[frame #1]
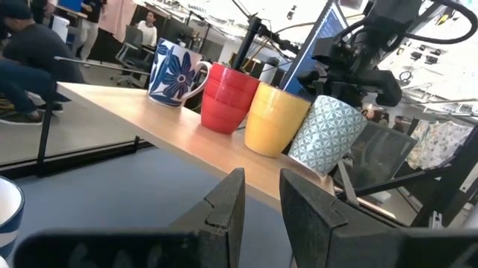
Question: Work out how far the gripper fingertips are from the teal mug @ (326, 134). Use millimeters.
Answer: 250

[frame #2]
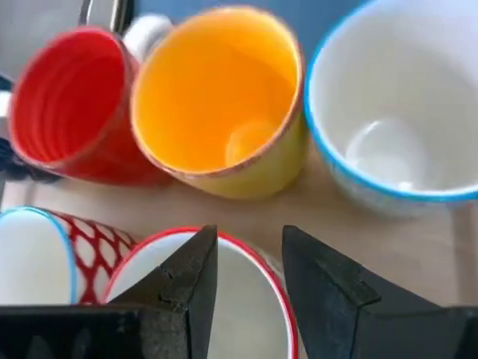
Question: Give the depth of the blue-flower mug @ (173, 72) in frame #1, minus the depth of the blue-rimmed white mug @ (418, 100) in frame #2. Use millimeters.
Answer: 250

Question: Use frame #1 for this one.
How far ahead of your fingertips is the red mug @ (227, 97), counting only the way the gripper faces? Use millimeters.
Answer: 285

